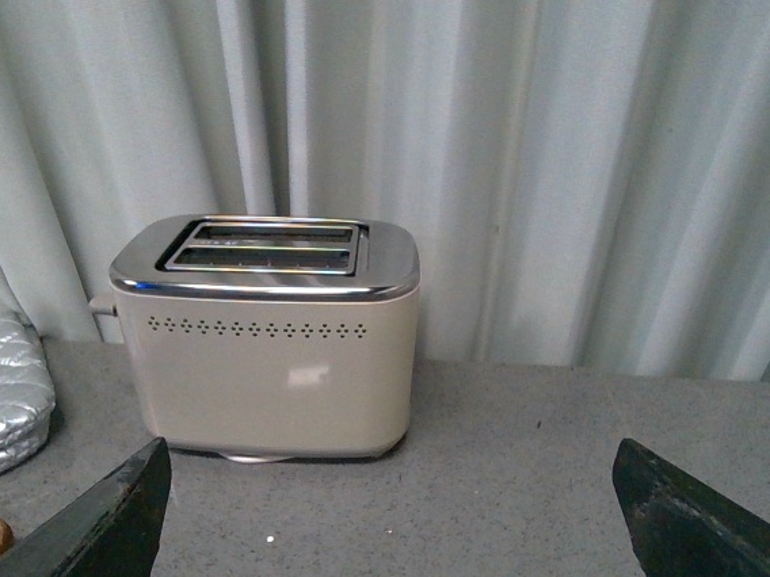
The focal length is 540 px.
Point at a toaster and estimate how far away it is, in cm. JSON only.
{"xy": [269, 339], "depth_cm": 41.4}
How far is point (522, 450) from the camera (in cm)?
50.6
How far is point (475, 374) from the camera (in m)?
0.62
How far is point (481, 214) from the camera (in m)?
0.59
